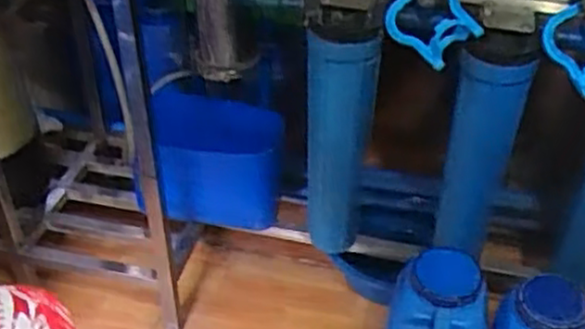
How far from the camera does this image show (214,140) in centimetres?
153.7

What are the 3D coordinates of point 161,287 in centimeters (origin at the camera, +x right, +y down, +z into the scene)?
(-28.0, 26.4, 158.4)

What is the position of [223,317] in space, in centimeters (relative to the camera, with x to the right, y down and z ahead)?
(-15.7, 35.0, 168.7)

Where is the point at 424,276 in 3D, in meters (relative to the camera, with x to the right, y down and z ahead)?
(0.225, 0.192, 1.252)

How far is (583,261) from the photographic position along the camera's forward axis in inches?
50.57

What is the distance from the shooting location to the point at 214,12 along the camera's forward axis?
145.9 cm

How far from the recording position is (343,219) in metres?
1.501

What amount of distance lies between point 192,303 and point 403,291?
25.26 inches

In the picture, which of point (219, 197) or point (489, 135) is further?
point (219, 197)

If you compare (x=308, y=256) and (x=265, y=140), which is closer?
(x=265, y=140)

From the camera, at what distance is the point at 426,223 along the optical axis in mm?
1769

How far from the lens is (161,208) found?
1.615 metres

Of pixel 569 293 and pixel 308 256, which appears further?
pixel 308 256

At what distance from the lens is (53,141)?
1912mm

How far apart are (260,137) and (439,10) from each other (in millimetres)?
559

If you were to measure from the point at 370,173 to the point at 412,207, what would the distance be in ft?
0.431

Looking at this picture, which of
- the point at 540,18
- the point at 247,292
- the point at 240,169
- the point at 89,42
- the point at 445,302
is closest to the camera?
the point at 540,18

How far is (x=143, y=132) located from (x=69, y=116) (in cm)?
65.1

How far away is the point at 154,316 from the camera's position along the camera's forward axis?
1638 millimetres

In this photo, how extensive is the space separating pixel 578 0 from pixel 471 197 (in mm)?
428

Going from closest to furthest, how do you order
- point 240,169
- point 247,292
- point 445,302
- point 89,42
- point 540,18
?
point 540,18
point 445,302
point 240,169
point 247,292
point 89,42

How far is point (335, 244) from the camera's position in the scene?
1.530 m

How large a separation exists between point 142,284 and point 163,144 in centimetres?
31.9
